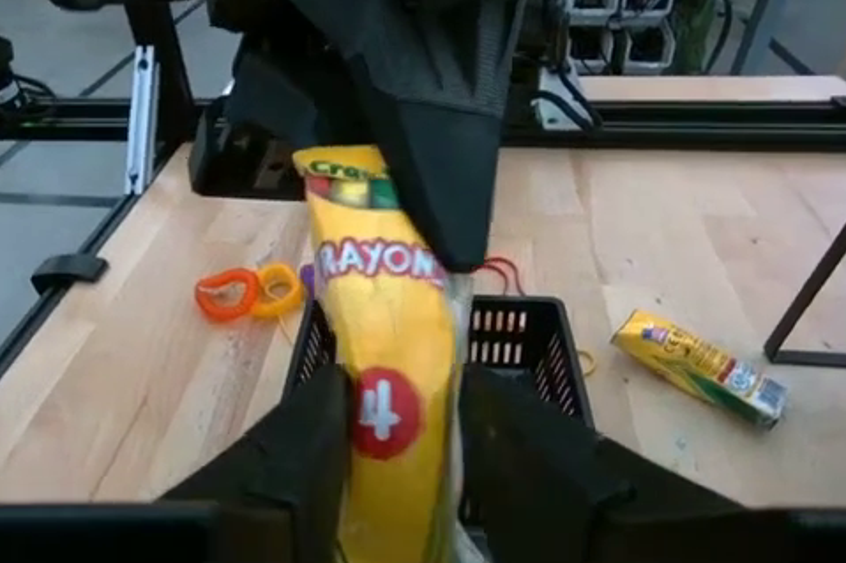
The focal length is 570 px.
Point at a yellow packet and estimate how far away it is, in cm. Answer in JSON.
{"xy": [709, 375], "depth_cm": 33.2}
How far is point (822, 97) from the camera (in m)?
0.587
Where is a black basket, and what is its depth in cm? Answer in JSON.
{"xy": [521, 341], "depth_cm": 35.9}
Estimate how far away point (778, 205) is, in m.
0.485
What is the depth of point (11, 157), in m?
2.404
